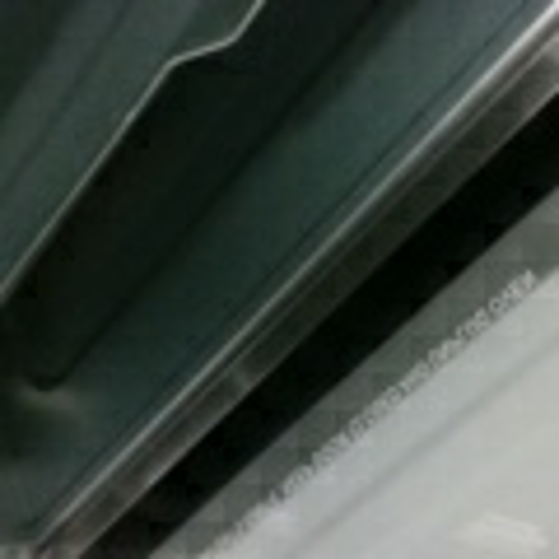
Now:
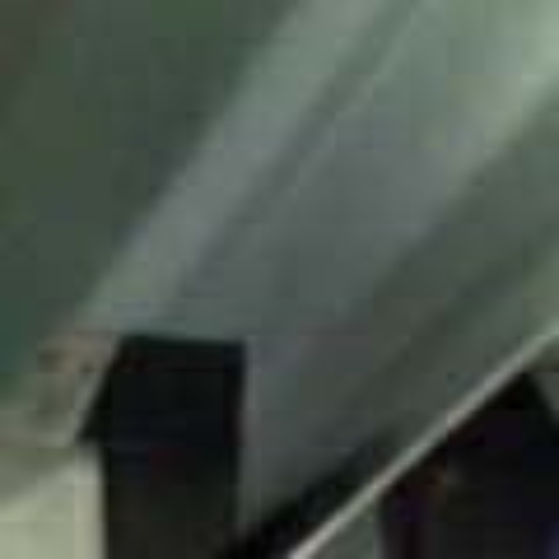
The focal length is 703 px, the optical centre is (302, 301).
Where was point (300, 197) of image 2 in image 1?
[116, 50]
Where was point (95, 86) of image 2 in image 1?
out of view
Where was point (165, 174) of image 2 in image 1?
[45, 45]
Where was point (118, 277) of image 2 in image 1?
[22, 104]
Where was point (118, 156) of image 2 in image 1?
[14, 36]
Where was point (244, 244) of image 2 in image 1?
[91, 76]
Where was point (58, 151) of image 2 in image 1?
out of view
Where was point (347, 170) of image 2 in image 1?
[135, 35]
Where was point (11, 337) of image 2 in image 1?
out of view
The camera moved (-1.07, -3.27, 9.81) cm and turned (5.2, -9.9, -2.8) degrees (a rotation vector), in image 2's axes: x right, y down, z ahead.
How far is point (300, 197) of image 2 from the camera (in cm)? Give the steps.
Match in image 1: (116, 50)
Lens distortion: small
With the camera's turn undone = (116, 50) rotated by (-5.2, 9.9, 2.8) degrees = (255, 120)
Disparity in y = 120 - 197 = -77 px
Pixels from centre = 120 - 301 = -181 px
Depth = (focal length × move down - pixels from centre × move ahead) / disparity = (703 × (-3.27) - (-181) × 9.81) / (-77) = (-2298.81 - (-1775.61)) / (-77) = -523.2 / (-77) = 6.8 cm
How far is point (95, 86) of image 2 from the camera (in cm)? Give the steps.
Match in image 1: out of view, so can't triangulate
Estimated depth ≈ 11.7 cm
